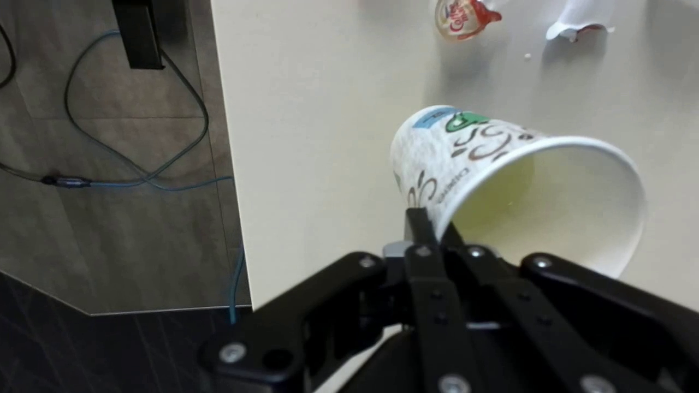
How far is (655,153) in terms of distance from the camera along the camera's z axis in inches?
12.94

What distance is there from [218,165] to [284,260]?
2.968 ft

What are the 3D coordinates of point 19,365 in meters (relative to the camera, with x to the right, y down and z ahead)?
(-1.196, 0.603, 1.441)

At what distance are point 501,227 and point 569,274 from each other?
0.100 meters

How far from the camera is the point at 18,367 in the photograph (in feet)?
4.742

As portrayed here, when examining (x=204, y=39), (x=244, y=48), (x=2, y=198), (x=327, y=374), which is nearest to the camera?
(x=327, y=374)

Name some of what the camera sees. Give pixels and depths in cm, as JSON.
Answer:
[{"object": "creamer cup", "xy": [461, 19], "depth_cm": 22.4}]

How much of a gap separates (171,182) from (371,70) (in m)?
1.062

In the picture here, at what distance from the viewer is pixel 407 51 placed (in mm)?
269

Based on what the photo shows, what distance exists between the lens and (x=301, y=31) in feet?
0.844

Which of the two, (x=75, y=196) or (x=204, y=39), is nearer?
(x=204, y=39)

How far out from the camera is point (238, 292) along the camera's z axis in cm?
140.8

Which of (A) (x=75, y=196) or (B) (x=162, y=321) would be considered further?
(B) (x=162, y=321)

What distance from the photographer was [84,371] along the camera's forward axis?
1496 millimetres

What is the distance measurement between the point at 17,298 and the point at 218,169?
826mm

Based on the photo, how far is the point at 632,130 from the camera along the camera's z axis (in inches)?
12.43

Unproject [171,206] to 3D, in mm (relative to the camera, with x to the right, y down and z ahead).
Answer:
(-554, 27, 1220)

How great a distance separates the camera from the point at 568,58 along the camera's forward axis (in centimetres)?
28.1
